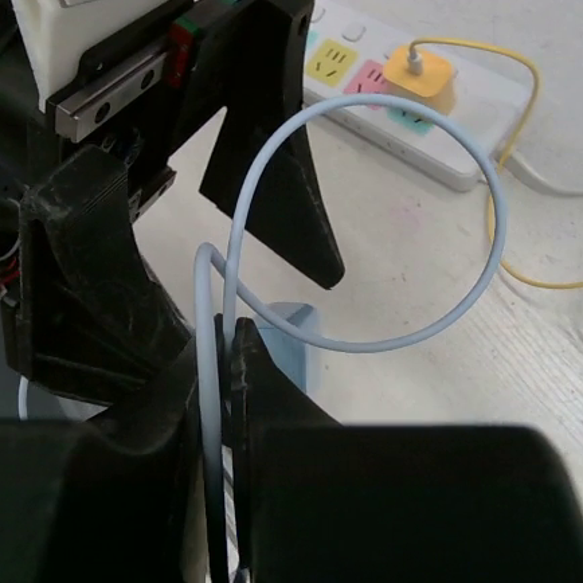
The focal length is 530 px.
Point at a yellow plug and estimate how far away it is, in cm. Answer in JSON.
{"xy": [421, 79], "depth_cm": 34.0}
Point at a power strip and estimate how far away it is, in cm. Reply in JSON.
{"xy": [349, 46], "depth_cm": 41.4}
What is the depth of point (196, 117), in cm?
18.4
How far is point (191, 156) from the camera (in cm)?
48.3
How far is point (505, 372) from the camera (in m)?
0.348
